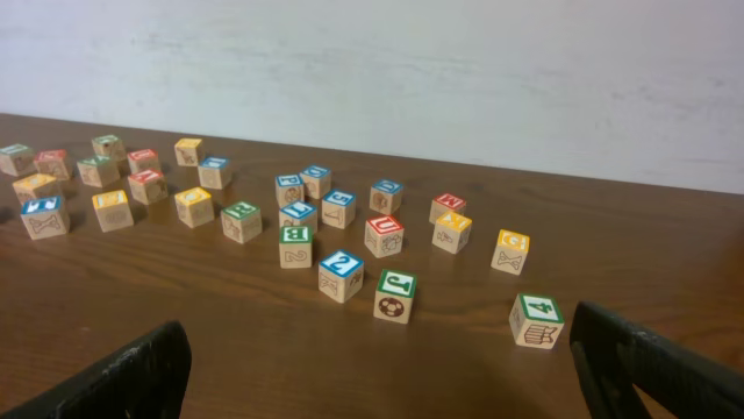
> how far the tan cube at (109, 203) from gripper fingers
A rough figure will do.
40 cm
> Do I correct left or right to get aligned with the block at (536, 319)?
right
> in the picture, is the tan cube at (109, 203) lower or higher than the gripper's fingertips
higher
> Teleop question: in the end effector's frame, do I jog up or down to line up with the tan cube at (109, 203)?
down
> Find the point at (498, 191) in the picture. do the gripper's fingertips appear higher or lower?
lower
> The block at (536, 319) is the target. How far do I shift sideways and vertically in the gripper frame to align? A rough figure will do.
13 cm right, then 13 cm down
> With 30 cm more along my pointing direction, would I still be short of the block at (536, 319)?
no
